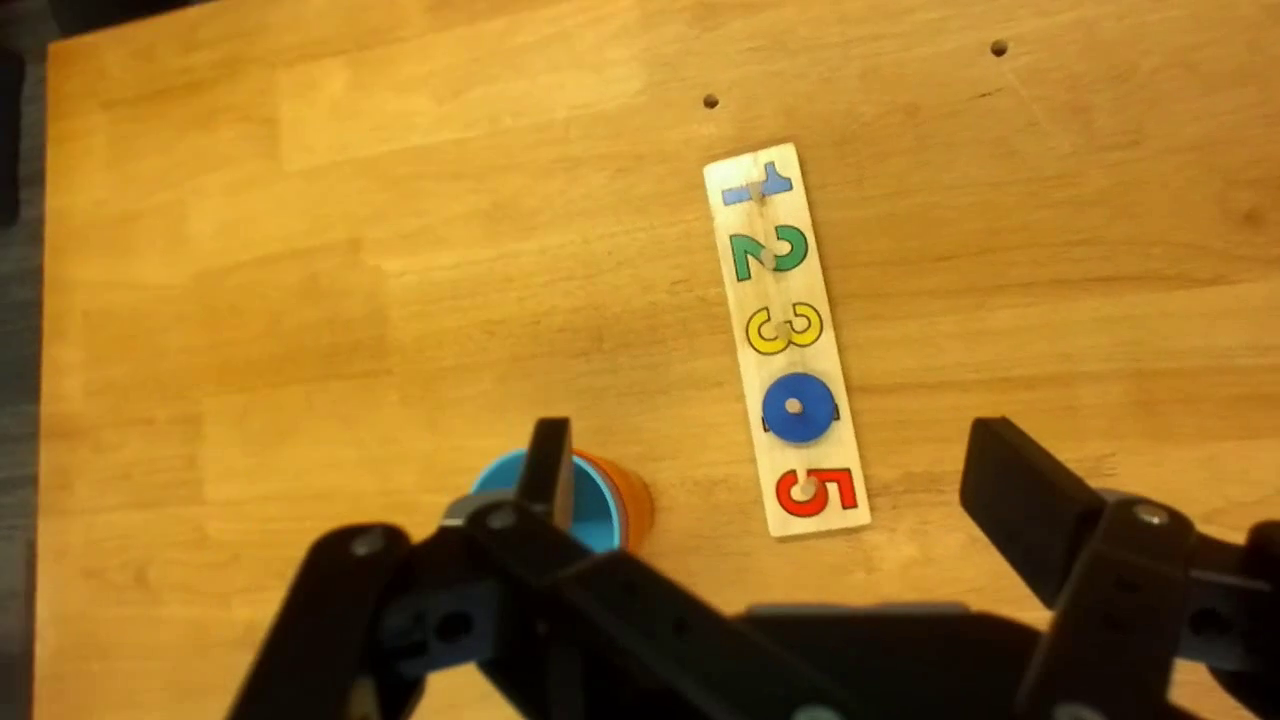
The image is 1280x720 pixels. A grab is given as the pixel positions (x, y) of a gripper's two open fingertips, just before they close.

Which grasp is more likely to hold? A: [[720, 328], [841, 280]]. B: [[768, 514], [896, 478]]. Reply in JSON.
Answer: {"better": "A", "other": "off_balance"}

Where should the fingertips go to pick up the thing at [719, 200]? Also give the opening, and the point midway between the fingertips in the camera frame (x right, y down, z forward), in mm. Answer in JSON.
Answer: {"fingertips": [[723, 343], [846, 308]], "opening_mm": 71, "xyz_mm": [80, -21, 416]}

